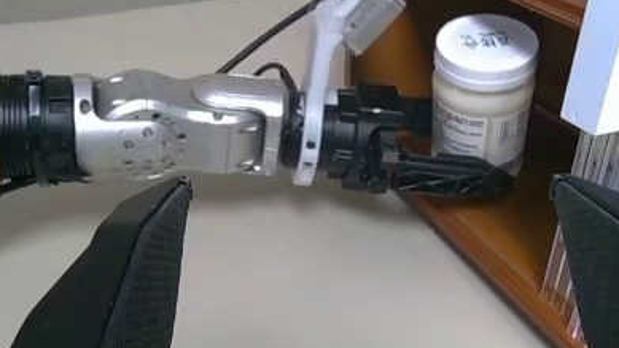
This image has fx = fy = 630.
Is the white bottle's width bigger than 4 cm? (yes/no)
Answer: Yes.
Let me know the length of the white bottle. Tell me briefly.
Answer: At its longest, the white bottle measures roughly 8.2 cm.
Depth to the white bottle, please. Answer in a sentence.
Answer: The picture puts the white bottle at a depth of 34.1 cm.
